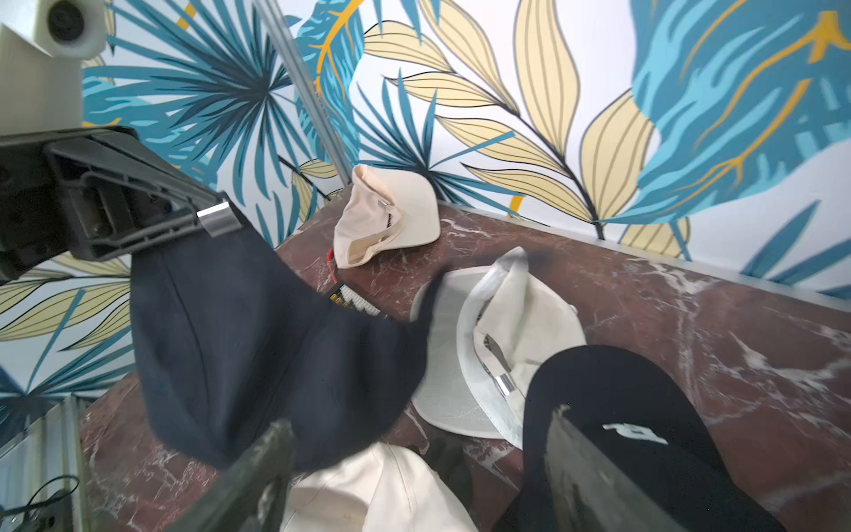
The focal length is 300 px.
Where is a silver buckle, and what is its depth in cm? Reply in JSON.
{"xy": [216, 222], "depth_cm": 18.7}
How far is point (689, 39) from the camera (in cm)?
29.8
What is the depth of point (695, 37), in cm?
29.5
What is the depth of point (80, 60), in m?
0.17
